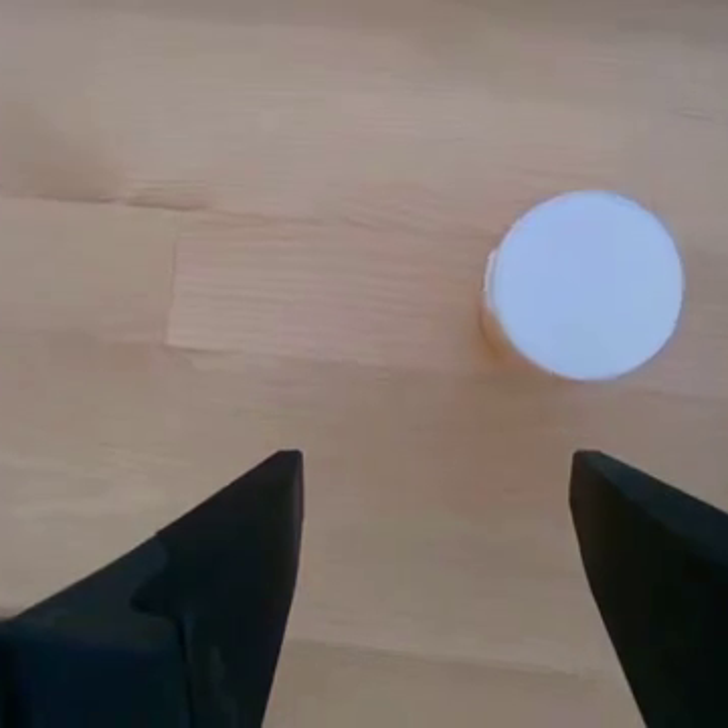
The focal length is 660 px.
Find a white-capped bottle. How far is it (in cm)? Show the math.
Position in the image: (587, 286)
Edge pixels: (532, 365), (643, 206)
Size in pixels = sqrt((643 - 532)**2 + (365 - 206)**2) = 194 px
Actual size ~ 4.5 cm
Depth = focal length * actual size / size in pixels = 660 * 4.5 / 194 = 15.3 cm
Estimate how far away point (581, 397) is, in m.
0.217
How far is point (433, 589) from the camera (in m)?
0.218
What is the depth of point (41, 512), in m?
0.225
